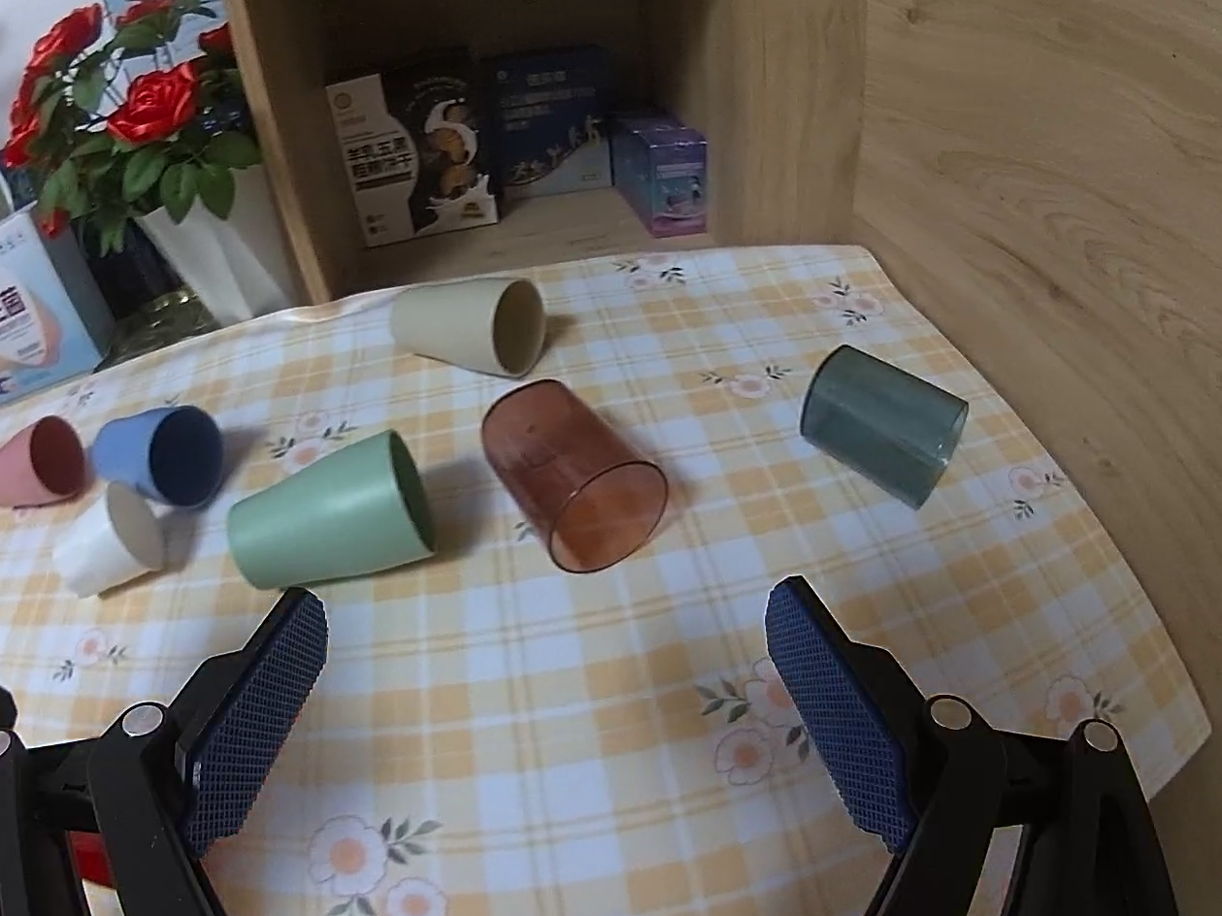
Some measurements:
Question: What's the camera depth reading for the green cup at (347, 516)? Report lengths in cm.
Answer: 28.2

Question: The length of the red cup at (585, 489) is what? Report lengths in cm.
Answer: 10.6

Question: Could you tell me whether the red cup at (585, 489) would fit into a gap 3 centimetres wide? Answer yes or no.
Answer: no

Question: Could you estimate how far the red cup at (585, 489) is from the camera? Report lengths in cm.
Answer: 27.3

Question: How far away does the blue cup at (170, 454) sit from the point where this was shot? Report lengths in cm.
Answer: 35.6

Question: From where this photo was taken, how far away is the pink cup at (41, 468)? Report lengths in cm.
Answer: 36.4

